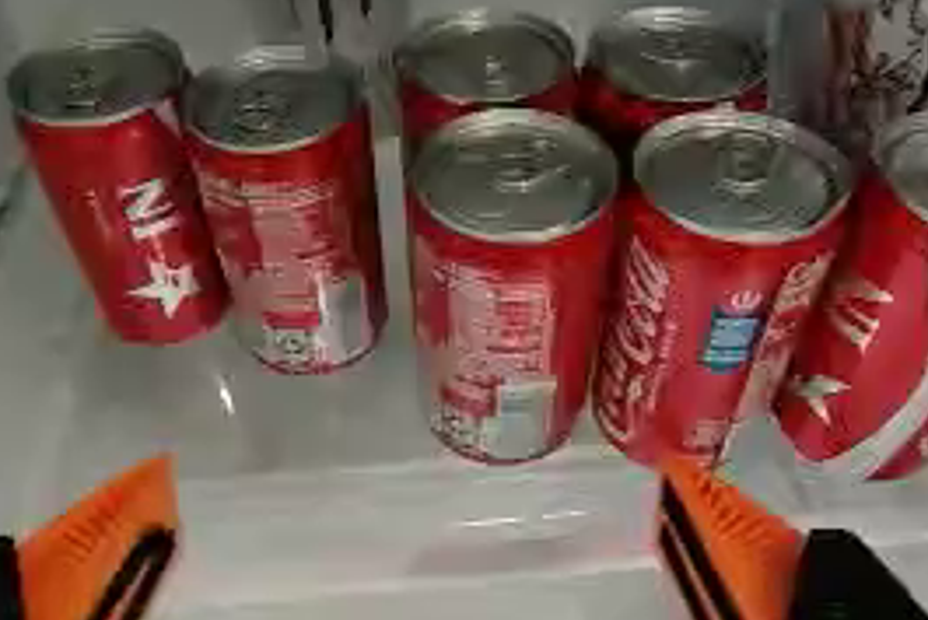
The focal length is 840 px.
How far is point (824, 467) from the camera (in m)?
0.267
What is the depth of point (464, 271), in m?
0.220
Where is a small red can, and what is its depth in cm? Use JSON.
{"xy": [99, 99], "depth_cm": 25.6}
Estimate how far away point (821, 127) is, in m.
0.276
